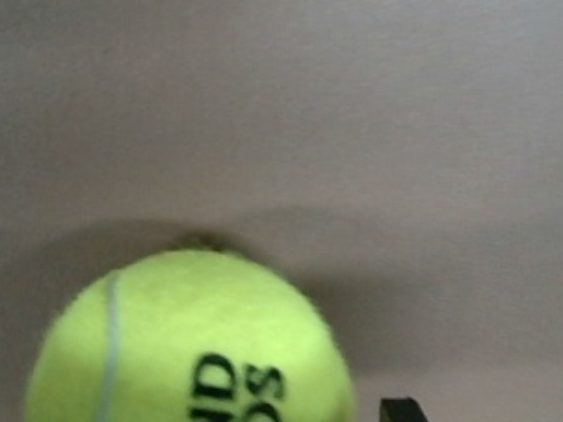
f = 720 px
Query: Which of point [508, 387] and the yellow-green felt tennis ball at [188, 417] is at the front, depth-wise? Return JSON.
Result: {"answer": "yellow-green felt tennis ball at [188, 417]"}
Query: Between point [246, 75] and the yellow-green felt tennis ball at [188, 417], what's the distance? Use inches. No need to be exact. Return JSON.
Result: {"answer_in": 3}
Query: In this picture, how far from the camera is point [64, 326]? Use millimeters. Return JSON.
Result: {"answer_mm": 142}
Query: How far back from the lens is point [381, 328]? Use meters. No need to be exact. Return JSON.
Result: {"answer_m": 0.19}
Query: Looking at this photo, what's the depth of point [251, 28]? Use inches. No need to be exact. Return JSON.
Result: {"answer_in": 6}
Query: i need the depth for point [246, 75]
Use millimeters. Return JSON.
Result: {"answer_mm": 158}
